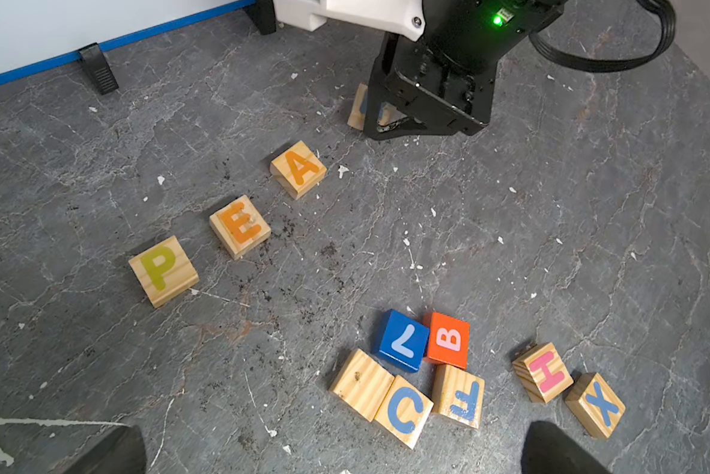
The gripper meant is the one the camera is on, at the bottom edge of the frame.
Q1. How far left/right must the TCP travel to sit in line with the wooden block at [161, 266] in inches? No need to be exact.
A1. left by 4 inches

